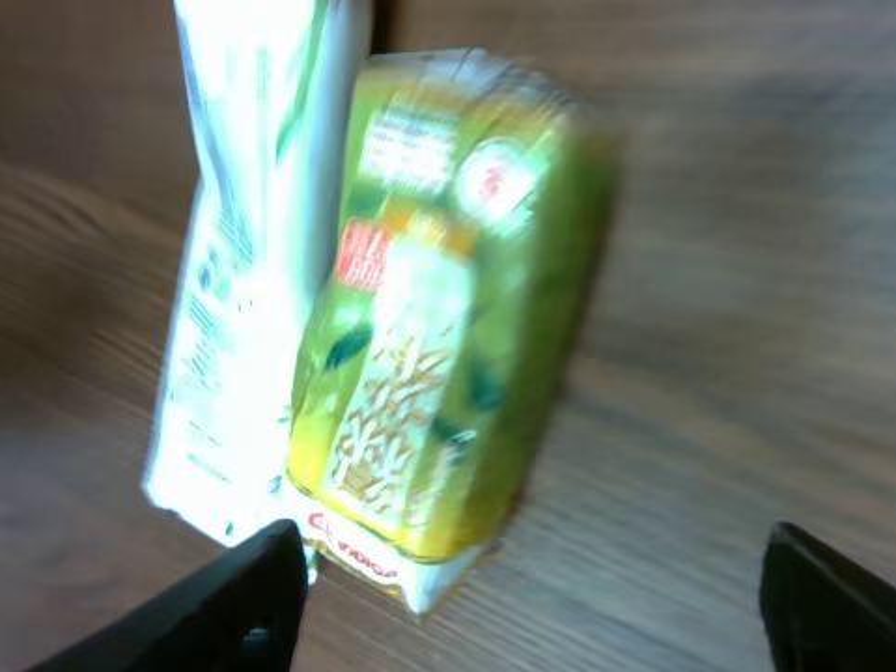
The width of the packet at 480,168 is 2.6 inches.
The estimate for the length of the packet at 480,168 is 5.8 inches.
